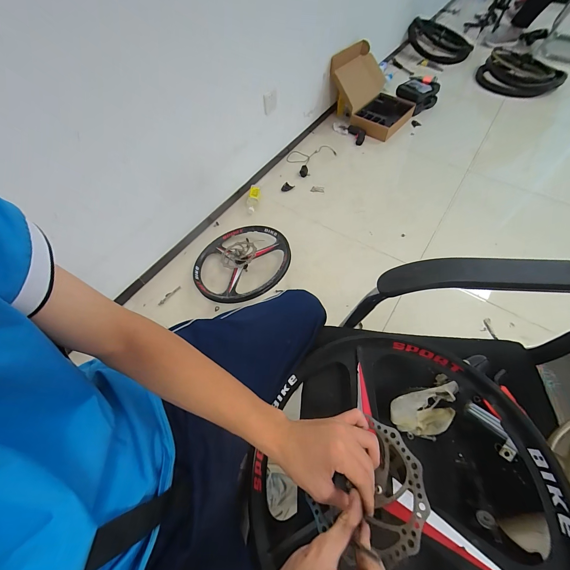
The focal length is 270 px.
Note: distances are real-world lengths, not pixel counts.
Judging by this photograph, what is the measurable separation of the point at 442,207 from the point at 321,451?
1.377 meters

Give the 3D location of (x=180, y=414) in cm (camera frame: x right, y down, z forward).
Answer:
(-16.6, 20.5, 42.9)

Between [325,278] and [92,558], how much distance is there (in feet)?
3.170

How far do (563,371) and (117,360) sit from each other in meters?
0.719

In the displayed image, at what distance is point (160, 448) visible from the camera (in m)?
0.383

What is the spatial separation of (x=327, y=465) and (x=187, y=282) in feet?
3.214

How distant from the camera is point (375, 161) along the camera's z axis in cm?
163.3

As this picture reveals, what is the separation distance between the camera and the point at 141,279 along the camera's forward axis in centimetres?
113.8

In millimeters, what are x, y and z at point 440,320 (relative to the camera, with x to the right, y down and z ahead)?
(636, 144, 1106)

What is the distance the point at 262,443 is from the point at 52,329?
0.826 ft

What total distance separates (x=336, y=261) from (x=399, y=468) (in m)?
0.865

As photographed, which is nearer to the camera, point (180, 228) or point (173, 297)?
point (173, 297)

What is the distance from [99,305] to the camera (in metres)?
0.290

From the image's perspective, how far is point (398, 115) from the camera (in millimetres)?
1733

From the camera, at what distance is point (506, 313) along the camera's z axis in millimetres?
1024

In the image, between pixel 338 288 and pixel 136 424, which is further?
pixel 338 288

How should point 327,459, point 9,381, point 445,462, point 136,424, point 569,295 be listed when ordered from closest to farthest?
point 9,381 → point 327,459 → point 136,424 → point 445,462 → point 569,295

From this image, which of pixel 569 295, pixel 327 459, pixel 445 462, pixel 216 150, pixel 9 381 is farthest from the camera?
pixel 216 150

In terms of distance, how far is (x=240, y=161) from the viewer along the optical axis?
1.335 m

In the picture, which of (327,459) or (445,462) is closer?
(327,459)

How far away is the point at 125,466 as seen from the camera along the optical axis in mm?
338

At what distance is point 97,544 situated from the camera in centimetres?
26.7

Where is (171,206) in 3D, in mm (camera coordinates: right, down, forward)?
(-487, -334, 1154)
